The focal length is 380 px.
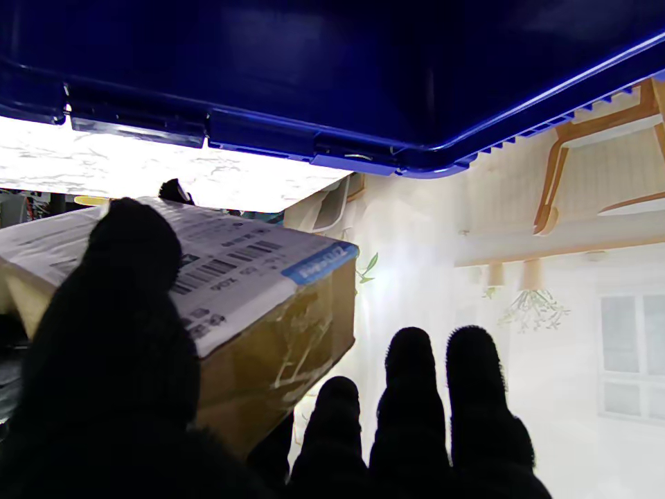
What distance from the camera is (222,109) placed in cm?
22.4

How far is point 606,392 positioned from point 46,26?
2.062ft

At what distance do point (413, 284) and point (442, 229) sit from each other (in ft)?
0.389

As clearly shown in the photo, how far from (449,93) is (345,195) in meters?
0.622

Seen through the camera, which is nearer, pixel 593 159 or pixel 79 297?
pixel 79 297

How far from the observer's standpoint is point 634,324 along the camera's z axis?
46.9 cm

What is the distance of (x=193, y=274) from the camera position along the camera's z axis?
0.331ft

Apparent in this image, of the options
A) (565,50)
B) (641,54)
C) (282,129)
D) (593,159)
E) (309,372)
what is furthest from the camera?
(593,159)

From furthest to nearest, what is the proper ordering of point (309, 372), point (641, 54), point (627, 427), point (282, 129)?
point (627, 427) > point (282, 129) > point (641, 54) > point (309, 372)

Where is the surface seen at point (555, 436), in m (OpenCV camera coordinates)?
(0.297, 0.250, 0.499)

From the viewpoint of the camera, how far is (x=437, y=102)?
0.934 feet

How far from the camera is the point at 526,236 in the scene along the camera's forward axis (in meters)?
0.617

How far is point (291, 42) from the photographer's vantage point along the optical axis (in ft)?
0.812

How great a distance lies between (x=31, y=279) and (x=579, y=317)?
59.7cm

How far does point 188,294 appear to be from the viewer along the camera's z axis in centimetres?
9.3

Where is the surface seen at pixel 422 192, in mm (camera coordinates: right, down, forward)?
(176, -111, 751)

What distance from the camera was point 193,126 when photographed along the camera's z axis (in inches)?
8.77

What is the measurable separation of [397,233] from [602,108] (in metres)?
0.376

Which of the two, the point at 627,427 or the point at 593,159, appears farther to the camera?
the point at 593,159

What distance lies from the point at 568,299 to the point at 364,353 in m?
0.391

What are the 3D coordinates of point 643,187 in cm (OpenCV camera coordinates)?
(41.4, -8.2, 51.4)

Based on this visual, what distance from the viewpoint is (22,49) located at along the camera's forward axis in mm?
176

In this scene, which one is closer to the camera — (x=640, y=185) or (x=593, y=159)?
(x=640, y=185)
